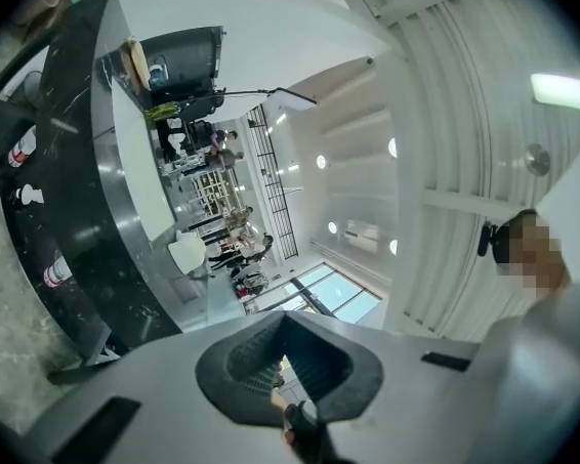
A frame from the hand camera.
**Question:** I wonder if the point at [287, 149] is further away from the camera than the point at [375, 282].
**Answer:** Yes.

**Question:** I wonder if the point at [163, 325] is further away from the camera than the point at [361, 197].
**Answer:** No.

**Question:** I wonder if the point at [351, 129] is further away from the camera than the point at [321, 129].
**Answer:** No.

